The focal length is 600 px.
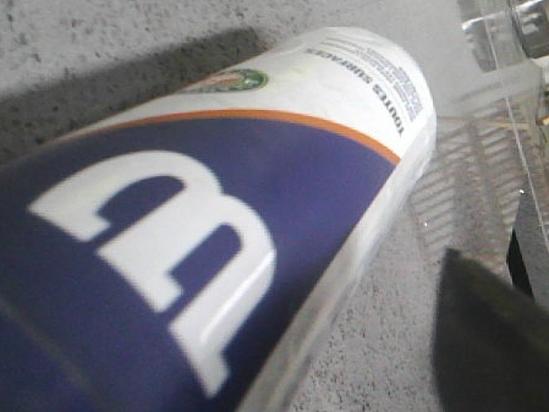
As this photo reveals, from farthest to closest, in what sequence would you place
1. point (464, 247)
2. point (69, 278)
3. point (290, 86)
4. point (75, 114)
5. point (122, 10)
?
point (464, 247) → point (122, 10) → point (75, 114) → point (290, 86) → point (69, 278)

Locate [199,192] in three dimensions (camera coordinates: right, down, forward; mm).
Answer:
(-12, -2, 99)

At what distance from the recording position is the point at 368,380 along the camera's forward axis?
305mm

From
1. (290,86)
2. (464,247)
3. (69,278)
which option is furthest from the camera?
(464,247)

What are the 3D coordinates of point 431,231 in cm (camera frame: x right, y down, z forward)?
(11.3, 1.8, 43.4)

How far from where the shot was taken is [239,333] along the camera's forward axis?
9.0 cm

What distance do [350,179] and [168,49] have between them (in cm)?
11.2

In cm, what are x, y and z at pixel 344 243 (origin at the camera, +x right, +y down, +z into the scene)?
(1.4, 0.8, 12.2)

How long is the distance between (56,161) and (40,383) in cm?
4.2

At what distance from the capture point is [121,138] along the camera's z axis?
0.107m

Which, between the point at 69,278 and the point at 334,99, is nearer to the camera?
the point at 69,278

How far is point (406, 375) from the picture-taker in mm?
348

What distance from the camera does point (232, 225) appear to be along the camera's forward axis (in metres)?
0.098

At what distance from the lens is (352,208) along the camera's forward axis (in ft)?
0.414

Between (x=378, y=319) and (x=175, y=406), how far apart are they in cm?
26.2

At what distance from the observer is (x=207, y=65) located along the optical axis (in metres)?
0.231

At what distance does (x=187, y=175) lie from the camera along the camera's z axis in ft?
0.331

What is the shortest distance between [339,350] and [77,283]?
0.727ft

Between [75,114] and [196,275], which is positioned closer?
[196,275]

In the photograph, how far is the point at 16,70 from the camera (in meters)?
0.157

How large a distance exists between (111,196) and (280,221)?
30 mm

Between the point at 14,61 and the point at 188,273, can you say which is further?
the point at 14,61
